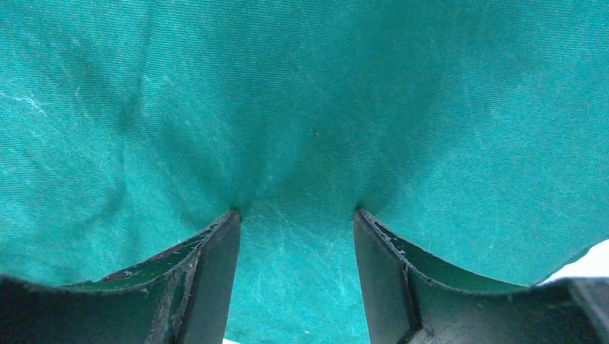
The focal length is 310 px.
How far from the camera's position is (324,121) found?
121 mm

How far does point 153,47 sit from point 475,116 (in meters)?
0.121

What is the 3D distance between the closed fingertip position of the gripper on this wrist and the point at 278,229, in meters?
0.011

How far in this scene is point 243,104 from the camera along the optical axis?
115 mm

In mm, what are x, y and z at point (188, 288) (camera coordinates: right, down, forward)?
(-30, 30, 80)

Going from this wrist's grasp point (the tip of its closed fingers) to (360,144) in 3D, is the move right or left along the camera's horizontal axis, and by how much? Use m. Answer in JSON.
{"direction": "right", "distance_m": 0.027}

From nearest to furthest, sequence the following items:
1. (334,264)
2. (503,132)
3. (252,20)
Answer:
1. (252,20)
2. (503,132)
3. (334,264)

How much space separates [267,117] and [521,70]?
0.096 m

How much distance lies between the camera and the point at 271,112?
4.65 inches

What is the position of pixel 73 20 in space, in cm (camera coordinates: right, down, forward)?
(-7.3, -4.8, 9.6)

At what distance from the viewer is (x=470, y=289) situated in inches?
2.41

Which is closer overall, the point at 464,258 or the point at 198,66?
the point at 198,66

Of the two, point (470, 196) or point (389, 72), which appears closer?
point (389, 72)

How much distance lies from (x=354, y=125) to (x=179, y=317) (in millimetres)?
88

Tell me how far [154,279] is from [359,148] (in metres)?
0.089

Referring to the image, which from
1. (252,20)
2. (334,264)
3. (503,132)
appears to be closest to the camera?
(252,20)

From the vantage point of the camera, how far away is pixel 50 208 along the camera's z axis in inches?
5.38

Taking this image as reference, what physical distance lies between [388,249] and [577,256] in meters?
0.153

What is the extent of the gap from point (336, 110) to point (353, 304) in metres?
0.127

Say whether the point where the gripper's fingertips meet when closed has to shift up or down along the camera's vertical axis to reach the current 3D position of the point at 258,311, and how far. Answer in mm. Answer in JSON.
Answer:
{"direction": "down", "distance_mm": 64}

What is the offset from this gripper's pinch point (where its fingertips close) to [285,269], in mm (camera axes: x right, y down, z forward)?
(-6, 31, 19)

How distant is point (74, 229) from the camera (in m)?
0.146

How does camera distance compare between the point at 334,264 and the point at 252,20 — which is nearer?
the point at 252,20

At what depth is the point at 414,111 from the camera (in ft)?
0.395

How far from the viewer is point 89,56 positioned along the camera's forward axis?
10.2 centimetres

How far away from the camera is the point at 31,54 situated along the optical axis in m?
0.101

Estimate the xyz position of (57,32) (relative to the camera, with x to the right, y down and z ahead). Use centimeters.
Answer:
(-7.9, -4.5, 9.8)
